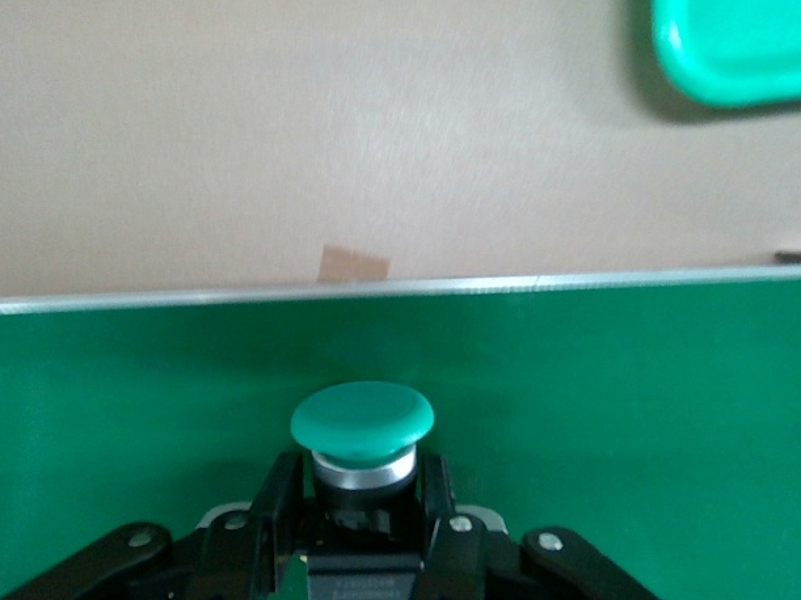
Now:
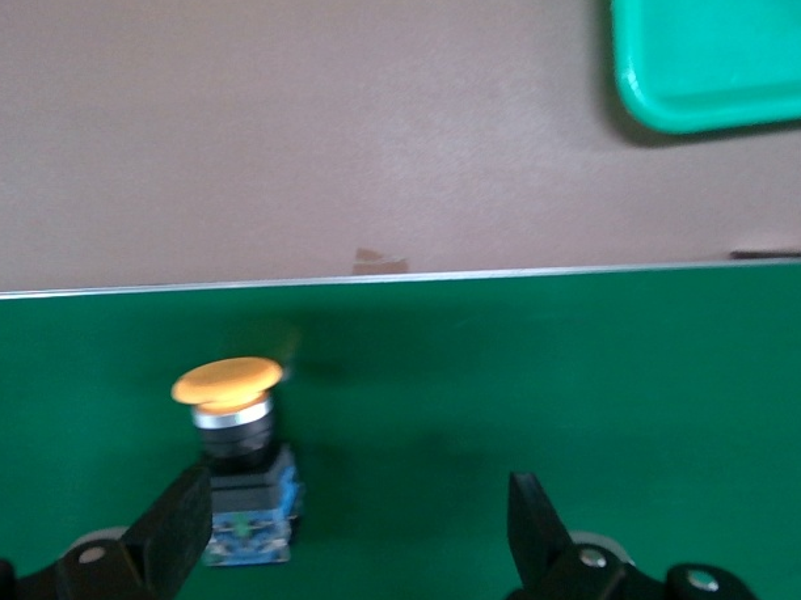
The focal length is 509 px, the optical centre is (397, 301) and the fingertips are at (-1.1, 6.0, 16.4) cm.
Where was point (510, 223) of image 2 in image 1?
[514, 216]
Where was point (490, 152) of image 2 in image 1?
[491, 127]
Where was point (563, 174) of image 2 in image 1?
[578, 156]
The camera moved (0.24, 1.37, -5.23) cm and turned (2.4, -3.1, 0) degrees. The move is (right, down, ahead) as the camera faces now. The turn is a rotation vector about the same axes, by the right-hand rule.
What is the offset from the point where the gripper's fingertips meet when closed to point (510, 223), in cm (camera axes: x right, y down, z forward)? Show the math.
Match in image 1: (514, 216)
Lens distortion: small
Corrected for the turn = (514, 216) rotated by (-2.4, 3.1, 0) degrees = (543, 237)
Parallax in x = 543 − 510 = 33 px
Pixels from centre = 543 − 397 = 146 px
Depth = (focal length × move right − pixels from centre × move ahead) ÷ parallax = (509 × 0.24 − 146 × (-5.23)) ÷ 33 = (122.16 − (-763.58)) ÷ 33 = 885.74 ÷ 33 = 26.8 cm
Right of the camera = (x − centre x) × depth ÷ focal length = (510 − 397) × 26.8 ÷ 509 = 5.9 cm
Down from the camera = (y − centre y) × depth ÷ focal length = (223 − 301) × 26.8 ÷ 509 = -4.1 cm
From the fingertips = (right, down, depth) − fingertips = (5.9, -4.1, 26.8) − (-1.1, 6.0, 16.4) = (7.0, -10.1, 10.4) cm
Between the fingers? no
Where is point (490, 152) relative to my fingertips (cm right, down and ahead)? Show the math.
Match in image 1: (491, 127)
Lens distortion: small
Corrected for the turn = (491, 127) rotated by (-2.4, 3.1, 0) degrees = (518, 149)
Parallax in x = 518 − 490 = 28 px
Pixels from centre = 518 − 397 = 121 px
Depth = (focal length × move right − pixels from centre × move ahead) ÷ parallax = (509 × 0.24 − 121 × (-5.23)) ÷ 28 = (122.16 − (-632.83)) ÷ 28 = 754.99 ÷ 28 = 27.0 cm
Right of the camera = (x − centre x) × depth ÷ focal length = (490 − 397) × 27.0 ÷ 509 = 4.9 cm
Down from the camera = (y − centre y) × depth ÷ focal length = (152 − 301) × 27.0 ÷ 509 = -7.9 cm
From the fingertips = (right, down, depth) − fingertips = (4.9, -7.9, 27.0) − (-1.1, 6.0, 16.4) = (6.0, -13.9, 10.6) cm
Between the fingers? no
